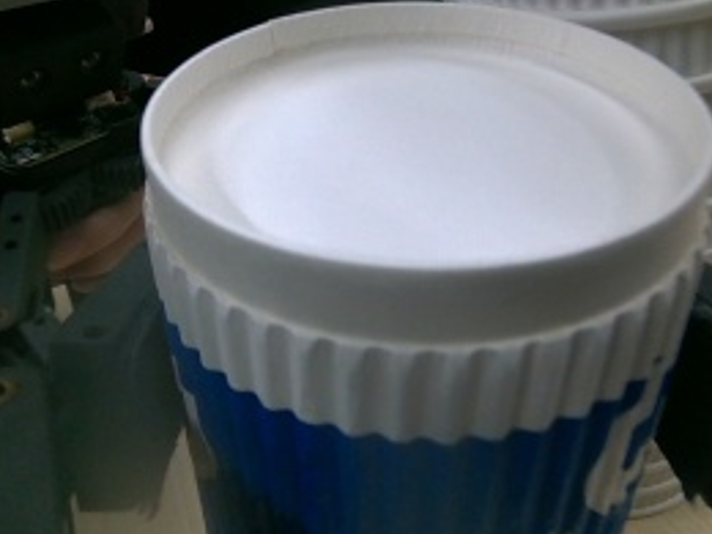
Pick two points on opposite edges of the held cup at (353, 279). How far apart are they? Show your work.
Real size ~ 5.7 cm
Edges: (157, 279), (696, 279)
Size in pixels = 696 - 157 = 539 px
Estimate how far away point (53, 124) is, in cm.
18.8
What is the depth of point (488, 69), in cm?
8.2
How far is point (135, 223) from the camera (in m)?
0.219
